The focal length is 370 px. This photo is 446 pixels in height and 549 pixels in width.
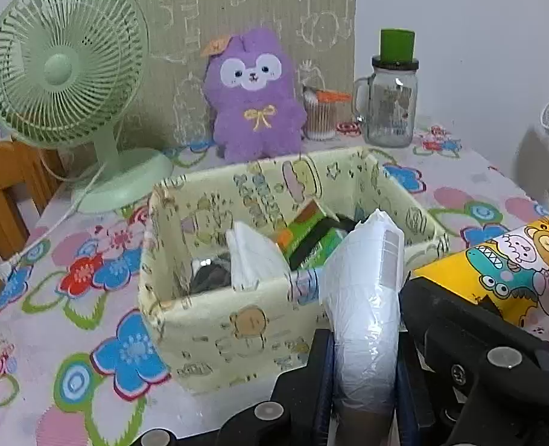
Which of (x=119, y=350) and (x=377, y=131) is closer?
(x=119, y=350)

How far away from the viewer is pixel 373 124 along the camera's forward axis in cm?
55.2

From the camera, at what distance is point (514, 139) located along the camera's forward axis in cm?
73.7

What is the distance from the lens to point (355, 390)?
0.293ft

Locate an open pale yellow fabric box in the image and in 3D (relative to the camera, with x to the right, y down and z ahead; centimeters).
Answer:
[233,323], at (-2.4, 5.5, 20.2)

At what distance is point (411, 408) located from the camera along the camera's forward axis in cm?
6.8

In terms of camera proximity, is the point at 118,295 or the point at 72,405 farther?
the point at 118,295

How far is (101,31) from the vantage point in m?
0.339

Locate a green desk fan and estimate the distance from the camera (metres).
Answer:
[65, 76], 0.343 metres

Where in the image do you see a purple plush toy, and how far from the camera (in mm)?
(254, 95), 508 mm

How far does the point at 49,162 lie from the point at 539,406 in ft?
2.351

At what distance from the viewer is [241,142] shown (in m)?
0.520

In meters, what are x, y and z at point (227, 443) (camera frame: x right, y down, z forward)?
(-0.012, 0.043, 0.065)

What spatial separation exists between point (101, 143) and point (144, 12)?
223 millimetres

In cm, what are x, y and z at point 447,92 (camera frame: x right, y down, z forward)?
(33.6, -27.1, 65.8)

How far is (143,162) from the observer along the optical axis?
0.554 metres

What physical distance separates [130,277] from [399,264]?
12.81 inches

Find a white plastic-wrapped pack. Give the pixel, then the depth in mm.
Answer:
(365, 282), 106 mm

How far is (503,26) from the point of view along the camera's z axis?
581 mm

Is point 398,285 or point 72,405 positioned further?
point 72,405

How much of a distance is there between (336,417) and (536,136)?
0.940 meters
